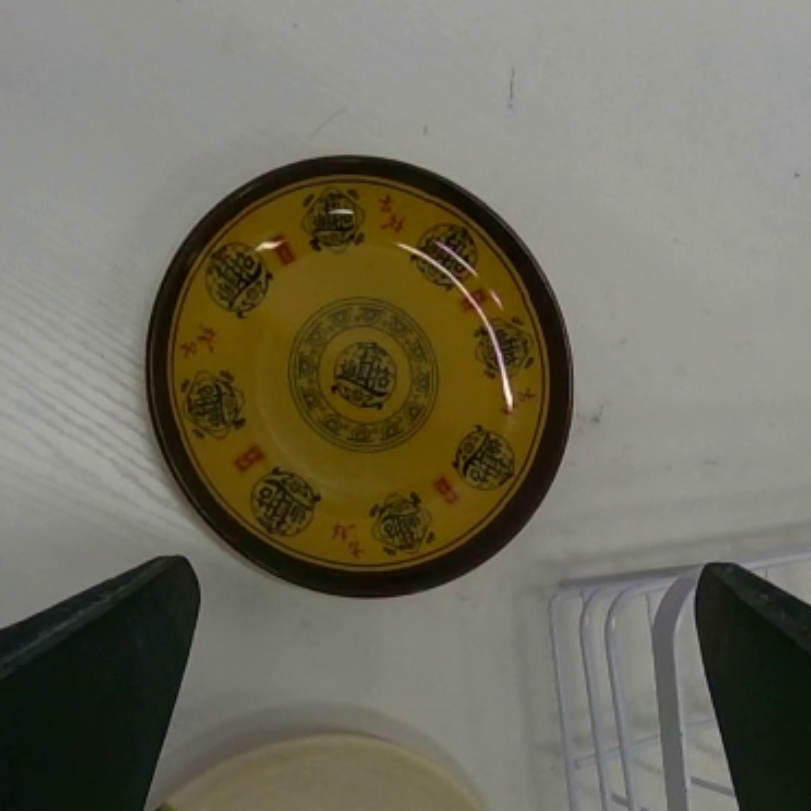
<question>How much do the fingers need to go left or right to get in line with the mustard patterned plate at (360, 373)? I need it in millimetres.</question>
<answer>37 mm to the left</answer>
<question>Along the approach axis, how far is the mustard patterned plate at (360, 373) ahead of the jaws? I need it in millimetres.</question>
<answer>about 137 mm</answer>
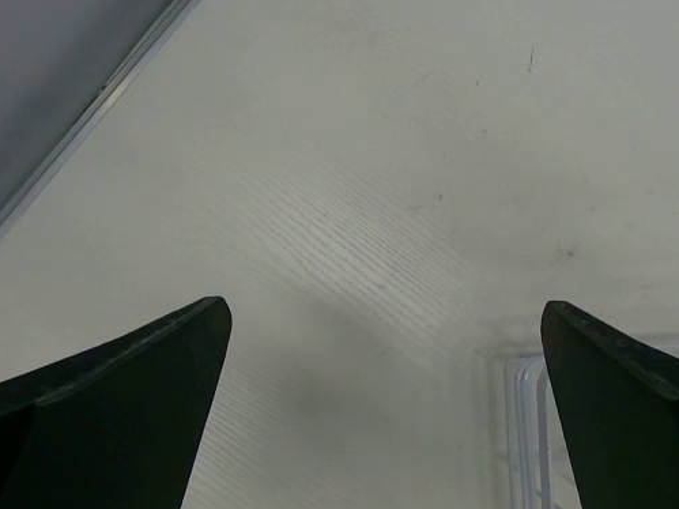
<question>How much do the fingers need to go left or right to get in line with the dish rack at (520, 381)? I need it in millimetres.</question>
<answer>78 mm to the right</answer>
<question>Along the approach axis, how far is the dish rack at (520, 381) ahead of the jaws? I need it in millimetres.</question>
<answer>about 67 mm</answer>
